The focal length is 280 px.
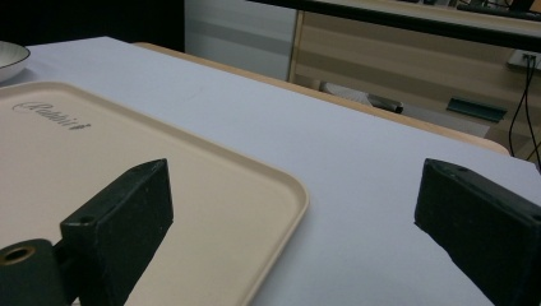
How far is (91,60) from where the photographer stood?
1.553 feet

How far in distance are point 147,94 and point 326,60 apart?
44.58 inches

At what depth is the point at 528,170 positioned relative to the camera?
1.067 feet

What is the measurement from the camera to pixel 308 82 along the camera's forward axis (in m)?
1.537

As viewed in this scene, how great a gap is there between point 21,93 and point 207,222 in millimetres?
312

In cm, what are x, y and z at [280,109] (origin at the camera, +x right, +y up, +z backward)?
(1.5, 6.3, -38.8)

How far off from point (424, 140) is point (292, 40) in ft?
3.786

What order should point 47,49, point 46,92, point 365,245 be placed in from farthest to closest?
1. point 47,49
2. point 46,92
3. point 365,245

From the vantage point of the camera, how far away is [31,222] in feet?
0.599

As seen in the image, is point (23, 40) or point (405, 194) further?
point (23, 40)

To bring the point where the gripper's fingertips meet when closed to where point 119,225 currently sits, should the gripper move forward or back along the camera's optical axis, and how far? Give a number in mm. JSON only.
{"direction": "back", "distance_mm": 46}

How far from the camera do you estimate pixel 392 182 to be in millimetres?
271

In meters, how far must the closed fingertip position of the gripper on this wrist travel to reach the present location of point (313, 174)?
0.161

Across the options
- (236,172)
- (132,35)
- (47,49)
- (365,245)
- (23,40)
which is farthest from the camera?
(132,35)

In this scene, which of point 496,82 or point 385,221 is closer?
point 385,221

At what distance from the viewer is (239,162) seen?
25.9 centimetres

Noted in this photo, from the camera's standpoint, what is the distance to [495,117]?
3.628ft

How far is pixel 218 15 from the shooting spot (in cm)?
145.2

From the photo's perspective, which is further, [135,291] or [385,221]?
[385,221]

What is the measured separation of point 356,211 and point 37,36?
0.946 metres

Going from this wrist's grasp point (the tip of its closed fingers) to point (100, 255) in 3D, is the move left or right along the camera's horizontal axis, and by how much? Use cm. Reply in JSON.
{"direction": "left", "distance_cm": 4.6}

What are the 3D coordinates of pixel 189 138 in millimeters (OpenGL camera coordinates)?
(-81, 16, -281)

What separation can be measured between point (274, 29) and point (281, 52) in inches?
4.41

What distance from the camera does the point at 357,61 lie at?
1281mm

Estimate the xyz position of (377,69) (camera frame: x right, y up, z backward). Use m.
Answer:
(0.490, 0.384, -1.256)

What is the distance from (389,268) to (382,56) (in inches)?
48.18

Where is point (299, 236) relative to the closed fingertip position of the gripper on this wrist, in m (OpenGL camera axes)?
(0.013, -0.052, -0.089)
